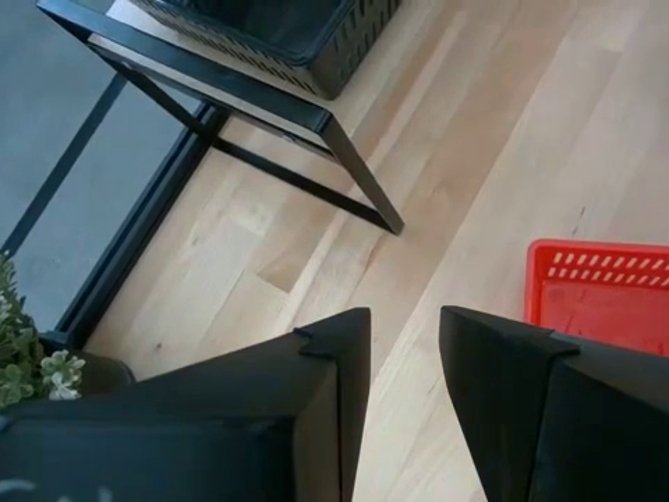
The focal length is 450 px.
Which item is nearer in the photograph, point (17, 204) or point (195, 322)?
point (195, 322)

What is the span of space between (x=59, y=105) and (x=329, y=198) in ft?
4.466

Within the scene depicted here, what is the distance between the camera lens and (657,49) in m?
0.367

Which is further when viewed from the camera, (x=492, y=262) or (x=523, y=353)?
(x=492, y=262)

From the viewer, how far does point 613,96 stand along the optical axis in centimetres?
36.1

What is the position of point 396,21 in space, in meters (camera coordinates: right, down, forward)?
(0.033, -0.123, 0.240)

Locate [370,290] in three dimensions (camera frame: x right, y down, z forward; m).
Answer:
(0.028, 0.031, 0.353)

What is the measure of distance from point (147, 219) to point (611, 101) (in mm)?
415

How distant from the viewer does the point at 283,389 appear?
4.9cm

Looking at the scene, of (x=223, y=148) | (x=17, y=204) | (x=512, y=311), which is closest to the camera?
(x=512, y=311)

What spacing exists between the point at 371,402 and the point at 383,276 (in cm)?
9.5

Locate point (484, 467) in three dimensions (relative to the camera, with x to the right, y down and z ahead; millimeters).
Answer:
(27, 40, 80)

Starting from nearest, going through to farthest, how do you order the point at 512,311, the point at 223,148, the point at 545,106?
the point at 512,311
the point at 545,106
the point at 223,148

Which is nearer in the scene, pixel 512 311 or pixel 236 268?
pixel 512 311

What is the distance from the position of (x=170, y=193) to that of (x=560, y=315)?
34.6 cm

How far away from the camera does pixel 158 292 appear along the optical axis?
1.320 feet

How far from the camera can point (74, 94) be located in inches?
55.16

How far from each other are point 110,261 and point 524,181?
36.2 centimetres

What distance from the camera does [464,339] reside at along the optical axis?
8.7 cm

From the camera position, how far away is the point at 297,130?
21.1 cm

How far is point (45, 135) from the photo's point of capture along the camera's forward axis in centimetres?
136.9

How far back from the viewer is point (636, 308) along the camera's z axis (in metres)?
0.302

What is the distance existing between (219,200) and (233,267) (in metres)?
0.069
